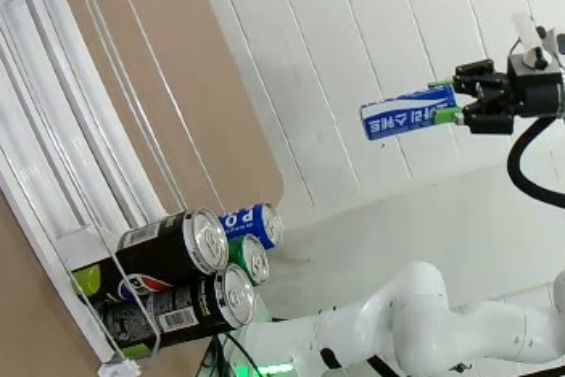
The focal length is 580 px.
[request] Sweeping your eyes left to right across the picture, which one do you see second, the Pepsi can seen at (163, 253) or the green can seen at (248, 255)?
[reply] the green can
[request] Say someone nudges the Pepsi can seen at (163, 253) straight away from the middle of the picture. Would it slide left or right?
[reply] left
